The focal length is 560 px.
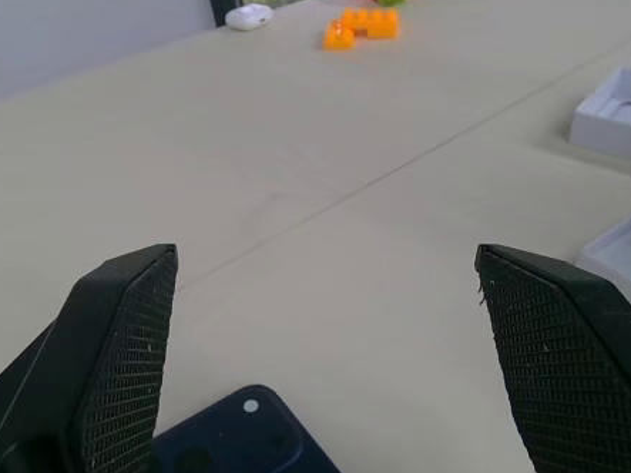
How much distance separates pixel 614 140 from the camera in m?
0.370

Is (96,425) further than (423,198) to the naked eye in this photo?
No

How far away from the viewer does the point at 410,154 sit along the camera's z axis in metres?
0.396

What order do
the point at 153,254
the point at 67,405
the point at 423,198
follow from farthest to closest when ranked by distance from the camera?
the point at 423,198
the point at 153,254
the point at 67,405

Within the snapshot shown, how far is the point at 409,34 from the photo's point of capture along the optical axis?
59.0cm

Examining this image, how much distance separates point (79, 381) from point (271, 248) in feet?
0.879

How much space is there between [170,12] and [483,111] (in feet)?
1.738

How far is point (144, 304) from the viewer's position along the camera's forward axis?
3.19 inches

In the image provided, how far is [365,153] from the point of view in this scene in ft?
1.325

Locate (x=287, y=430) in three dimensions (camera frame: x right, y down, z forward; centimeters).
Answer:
(-1.1, 7.7, 22.4)

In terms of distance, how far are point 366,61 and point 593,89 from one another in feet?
0.649

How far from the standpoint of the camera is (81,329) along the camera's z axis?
2.67 inches

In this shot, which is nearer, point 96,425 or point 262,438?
point 96,425

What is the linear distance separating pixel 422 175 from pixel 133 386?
0.320 meters

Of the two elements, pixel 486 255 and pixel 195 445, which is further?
pixel 195 445

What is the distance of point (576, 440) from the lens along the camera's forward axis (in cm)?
7.4

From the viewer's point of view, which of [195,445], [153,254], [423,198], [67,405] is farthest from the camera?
[423,198]

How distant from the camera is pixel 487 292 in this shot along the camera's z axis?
0.344 ft

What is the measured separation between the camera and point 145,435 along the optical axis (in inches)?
3.23

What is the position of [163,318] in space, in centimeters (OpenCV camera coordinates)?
(-2.6, 1.4, 9.4)

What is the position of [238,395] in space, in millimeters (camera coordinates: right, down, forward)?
(-32, 67, 238)

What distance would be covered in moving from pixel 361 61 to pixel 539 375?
1.622 ft

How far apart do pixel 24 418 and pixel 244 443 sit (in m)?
0.174
